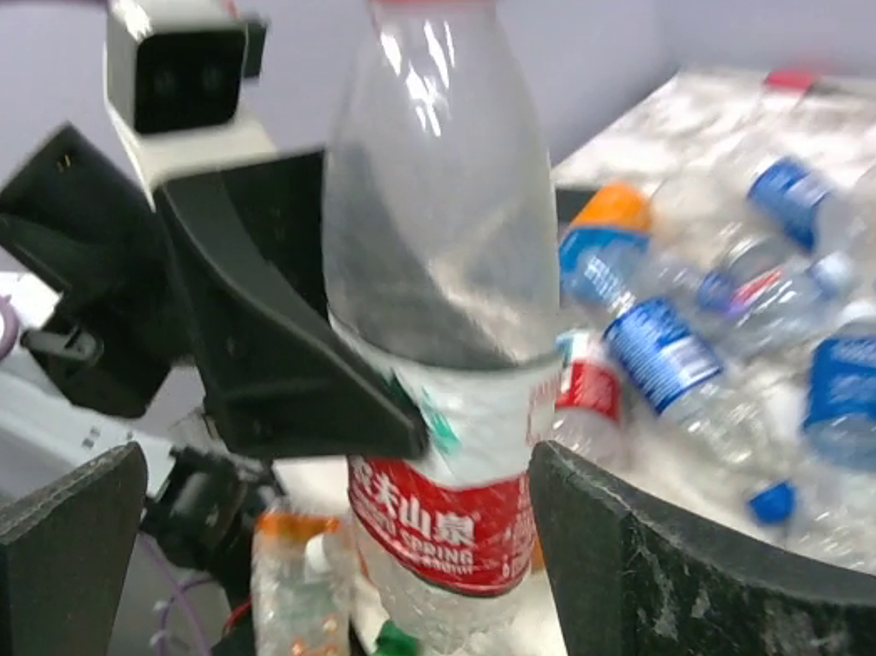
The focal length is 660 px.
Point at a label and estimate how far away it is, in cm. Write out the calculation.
Location: (654, 345)
Opposite edges: (631, 310), (690, 389)
Apparent size = √((690 − 631)² + (389 − 310)²) = 99 px
True size ≈ 7.3 cm
Depth = focal length × true size ÷ apparent size = 660 × 7.3 ÷ 99 = 48.7 cm
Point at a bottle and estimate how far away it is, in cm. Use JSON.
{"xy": [439, 203], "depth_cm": 14.9}
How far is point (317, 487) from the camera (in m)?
0.649
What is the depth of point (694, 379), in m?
0.449
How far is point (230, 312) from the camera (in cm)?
22.1
